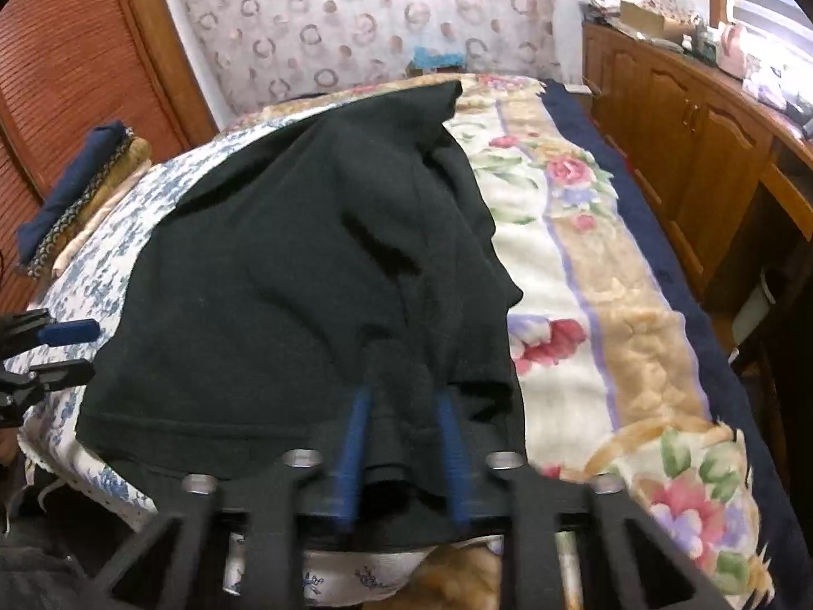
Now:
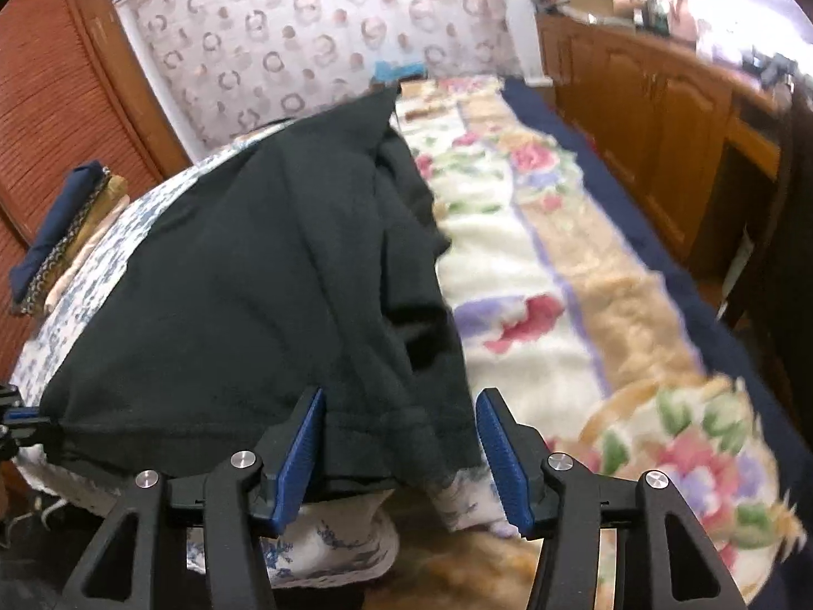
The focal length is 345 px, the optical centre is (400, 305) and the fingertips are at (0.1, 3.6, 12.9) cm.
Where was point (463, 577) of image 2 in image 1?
[457, 591]
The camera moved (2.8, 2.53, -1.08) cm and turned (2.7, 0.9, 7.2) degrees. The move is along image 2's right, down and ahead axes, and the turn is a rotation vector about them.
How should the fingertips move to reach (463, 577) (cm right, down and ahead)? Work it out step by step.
Same point in image 1: (457, 591)
Lens distortion: too large to triangulate
Depth ≈ 25.1 cm
Right of the camera ≈ 6.1 cm
Down from the camera ≈ 26.3 cm
From the fingertips = (right, down, depth) − fingertips = (6.1, 26.3, 25.1) − (0.1, 3.6, 12.9) = (6.0, 22.7, 12.2) cm
If I closed now, would that point be between the fingertips? no
